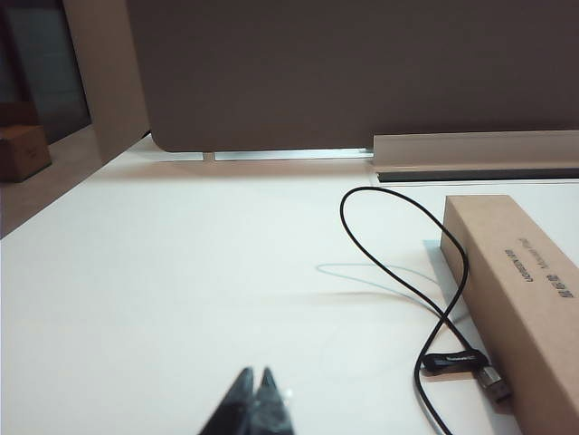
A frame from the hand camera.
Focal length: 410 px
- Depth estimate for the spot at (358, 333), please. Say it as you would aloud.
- thirty-five centimetres
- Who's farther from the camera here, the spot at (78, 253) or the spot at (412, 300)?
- the spot at (78, 253)
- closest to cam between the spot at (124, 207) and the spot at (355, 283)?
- the spot at (355, 283)
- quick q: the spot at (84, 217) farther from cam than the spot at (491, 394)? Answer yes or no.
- yes
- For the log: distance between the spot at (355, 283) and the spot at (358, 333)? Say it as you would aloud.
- seven centimetres
